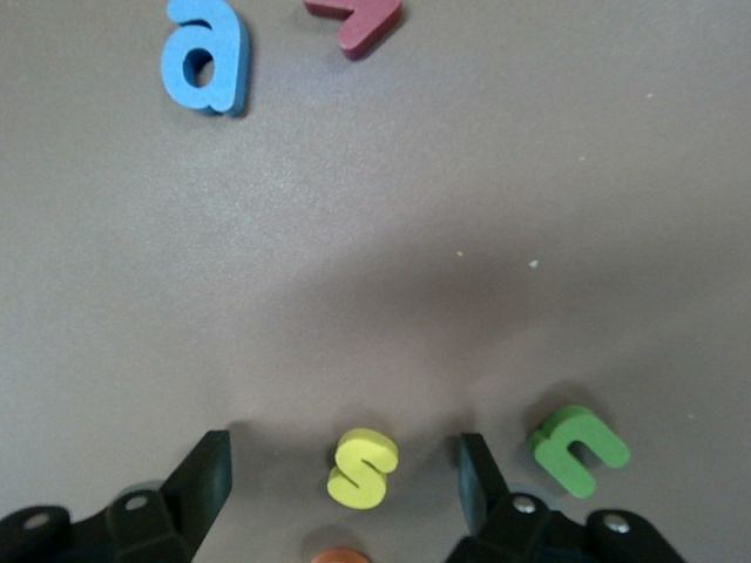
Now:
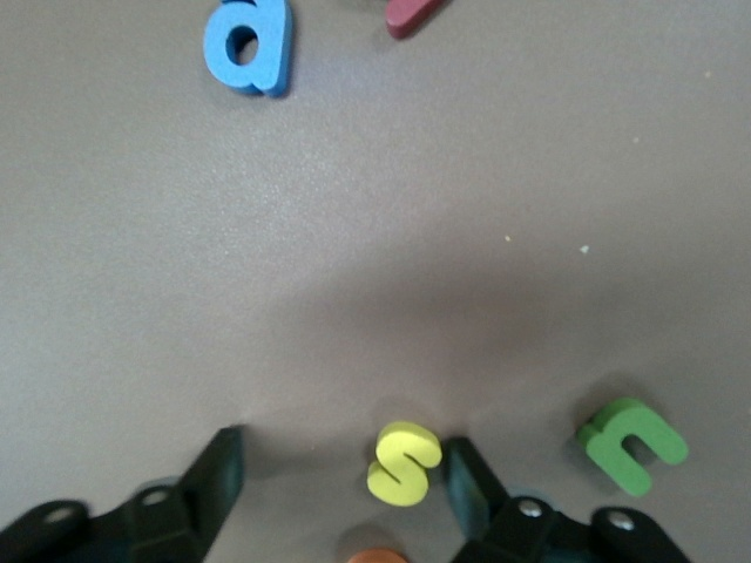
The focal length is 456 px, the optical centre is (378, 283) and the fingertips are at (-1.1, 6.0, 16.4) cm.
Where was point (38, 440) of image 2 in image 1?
[28, 440]
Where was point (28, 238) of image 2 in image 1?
out of view
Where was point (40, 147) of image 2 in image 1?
[5, 165]
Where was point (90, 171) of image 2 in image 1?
[56, 189]
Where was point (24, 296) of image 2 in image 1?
out of view
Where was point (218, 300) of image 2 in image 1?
[183, 313]
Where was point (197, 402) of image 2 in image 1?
[184, 405]
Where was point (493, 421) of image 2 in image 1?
[449, 426]
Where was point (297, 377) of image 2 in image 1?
[277, 377]
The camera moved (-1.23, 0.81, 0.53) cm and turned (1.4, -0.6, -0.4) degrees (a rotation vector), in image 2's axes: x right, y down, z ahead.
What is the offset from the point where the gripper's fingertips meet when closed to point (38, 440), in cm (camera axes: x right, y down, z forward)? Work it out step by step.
Same point in image 1: (28, 440)
Lens distortion: small
Corrected for the turn = (28, 440) rotated by (-1.4, 0.6, 0.4) degrees = (31, 449)
Disparity in y = 449 - 440 = 9 px, too small to triangulate
Depth by eye ≈ 15.9 cm
Right of the camera ≈ -12.0 cm
Down from the camera ≈ 5.6 cm
From the fingertips = (right, down, depth) - fingertips = (-12.0, 5.6, 15.9) - (-1.1, 6.0, 16.4) = (-10.9, -0.4, -0.5) cm
Between the fingers? no
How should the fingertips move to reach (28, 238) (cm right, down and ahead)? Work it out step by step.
Same point in image 1: out of view, so can't triangulate
Depth by eye ≈ 15.3 cm
Right of the camera ≈ -11.9 cm
Down from the camera ≈ -1.5 cm
From the fingertips = (right, down, depth) - fingertips = (-11.9, -1.5, 15.3) - (-1.1, 6.0, 16.4) = (-10.8, -7.5, -1.1) cm
Between the fingers? no
